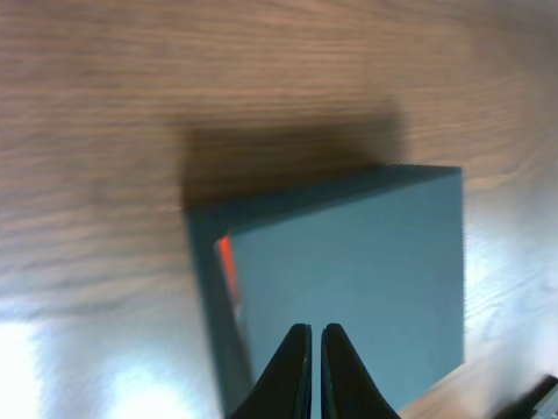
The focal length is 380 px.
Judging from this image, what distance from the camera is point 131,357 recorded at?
267 millimetres

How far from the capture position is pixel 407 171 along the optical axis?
30.5 centimetres

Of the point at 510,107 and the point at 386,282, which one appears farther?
the point at 510,107

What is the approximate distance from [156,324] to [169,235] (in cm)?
6.3

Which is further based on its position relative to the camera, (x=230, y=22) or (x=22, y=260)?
(x=230, y=22)

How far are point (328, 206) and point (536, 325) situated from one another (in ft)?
1.822

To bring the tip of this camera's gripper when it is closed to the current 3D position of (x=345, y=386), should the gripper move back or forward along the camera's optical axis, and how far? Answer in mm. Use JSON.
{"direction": "back", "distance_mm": 33}

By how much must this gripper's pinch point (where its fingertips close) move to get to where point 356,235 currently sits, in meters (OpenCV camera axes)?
(0.042, -0.017, 0.148)

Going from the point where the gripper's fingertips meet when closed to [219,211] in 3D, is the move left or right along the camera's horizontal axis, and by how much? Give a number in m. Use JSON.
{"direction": "left", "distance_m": 0.048}

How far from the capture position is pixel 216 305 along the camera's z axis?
0.244m

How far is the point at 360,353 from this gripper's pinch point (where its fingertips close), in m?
0.184

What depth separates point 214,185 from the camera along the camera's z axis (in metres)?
0.279

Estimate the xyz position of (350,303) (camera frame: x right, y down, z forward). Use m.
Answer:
(0.048, 0.062, 0.247)

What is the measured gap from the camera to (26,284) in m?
0.232

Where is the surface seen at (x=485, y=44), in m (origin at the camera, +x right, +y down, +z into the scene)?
(0.238, -0.190, 0.412)

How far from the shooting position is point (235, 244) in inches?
7.95

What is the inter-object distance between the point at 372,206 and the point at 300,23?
0.158 meters

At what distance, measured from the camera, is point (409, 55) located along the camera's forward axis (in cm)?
35.6

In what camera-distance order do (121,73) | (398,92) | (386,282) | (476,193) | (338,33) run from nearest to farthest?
(121,73), (386,282), (338,33), (398,92), (476,193)

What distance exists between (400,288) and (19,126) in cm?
25.8

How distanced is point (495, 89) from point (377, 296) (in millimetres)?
334

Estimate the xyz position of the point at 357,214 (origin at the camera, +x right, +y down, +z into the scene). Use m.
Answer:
(0.051, 0.003, 0.241)

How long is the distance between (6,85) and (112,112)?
2.01 inches

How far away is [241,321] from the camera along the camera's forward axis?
21.0 cm

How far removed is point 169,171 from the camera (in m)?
0.262

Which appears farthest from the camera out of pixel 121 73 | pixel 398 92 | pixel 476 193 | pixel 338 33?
pixel 476 193

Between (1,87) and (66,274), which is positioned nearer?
(1,87)
